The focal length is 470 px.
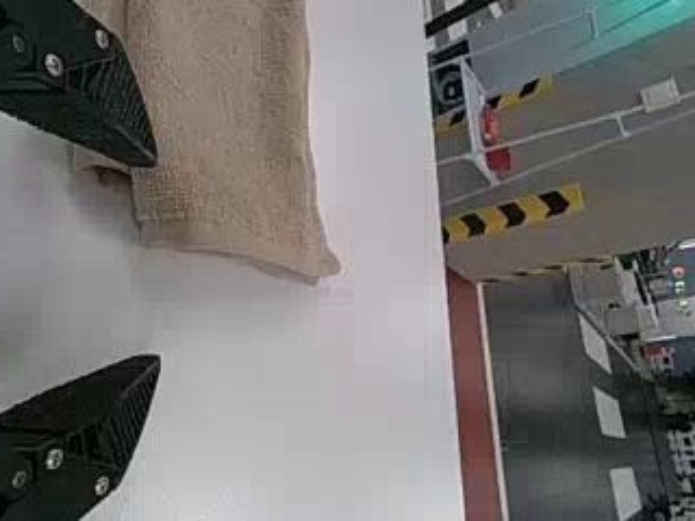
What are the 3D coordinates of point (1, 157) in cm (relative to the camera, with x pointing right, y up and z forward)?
(-14.8, 4.4, 19.5)

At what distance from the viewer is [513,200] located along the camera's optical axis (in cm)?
221.3

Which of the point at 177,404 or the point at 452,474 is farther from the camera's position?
the point at 452,474

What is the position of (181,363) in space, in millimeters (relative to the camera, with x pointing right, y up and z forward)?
(-87, -54, 245)

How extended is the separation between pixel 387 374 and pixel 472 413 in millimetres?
2451

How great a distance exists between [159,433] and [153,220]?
103mm

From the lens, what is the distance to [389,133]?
1.708ft

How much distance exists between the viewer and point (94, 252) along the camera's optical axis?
0.22 metres

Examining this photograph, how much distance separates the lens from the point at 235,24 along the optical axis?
306 mm

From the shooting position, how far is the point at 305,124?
1.097 ft

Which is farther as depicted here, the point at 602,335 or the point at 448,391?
the point at 602,335

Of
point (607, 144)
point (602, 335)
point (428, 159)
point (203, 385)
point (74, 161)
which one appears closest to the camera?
point (74, 161)

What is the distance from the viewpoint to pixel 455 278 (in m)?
2.86

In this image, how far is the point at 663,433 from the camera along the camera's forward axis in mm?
10767

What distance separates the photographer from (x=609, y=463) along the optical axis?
5.59m

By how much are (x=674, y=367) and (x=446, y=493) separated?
13829mm

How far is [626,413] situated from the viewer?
7603 mm

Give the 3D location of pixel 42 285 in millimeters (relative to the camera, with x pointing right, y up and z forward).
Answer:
(-131, -11, 197)

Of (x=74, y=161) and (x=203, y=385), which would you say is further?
(x=203, y=385)

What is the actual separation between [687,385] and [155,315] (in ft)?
47.87

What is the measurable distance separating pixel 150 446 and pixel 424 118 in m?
0.52

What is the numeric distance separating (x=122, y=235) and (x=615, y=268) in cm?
764.7

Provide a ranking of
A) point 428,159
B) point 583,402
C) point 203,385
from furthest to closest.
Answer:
point 583,402, point 428,159, point 203,385
